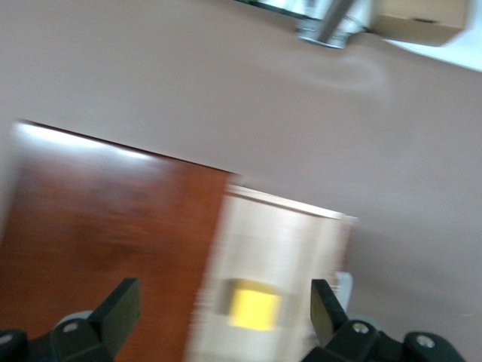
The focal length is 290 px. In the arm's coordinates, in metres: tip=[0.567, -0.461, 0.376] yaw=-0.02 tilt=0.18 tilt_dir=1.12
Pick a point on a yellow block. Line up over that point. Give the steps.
Yellow block: at (254, 302)
Where the gripper would land: (223, 232)
Offset right in the picture ≈ 0.042 m
Offset up in the picture ≈ -0.084 m
Picture right, in the arm's axes = (cos(yaw), sin(yaw)) = (cos(-0.02), sin(-0.02)) = (1.000, -0.020)
Picture up, in the arm's axes = (-sin(yaw), cos(yaw)) = (0.020, 1.000)
Move = offset right × picture right + offset up × picture up = 0.042 × (1.000, -0.020) + (-0.084) × (0.020, 1.000) = (0.040, -0.085) m
Target = tip + move = (0.567, -0.461) + (0.040, -0.085) = (0.607, -0.546) m
Distance to move = √(0.040² + (-0.085)²) = 0.094 m
Lined up before moving (within 0.02 m)? 0.094 ≥ 0.02, so no
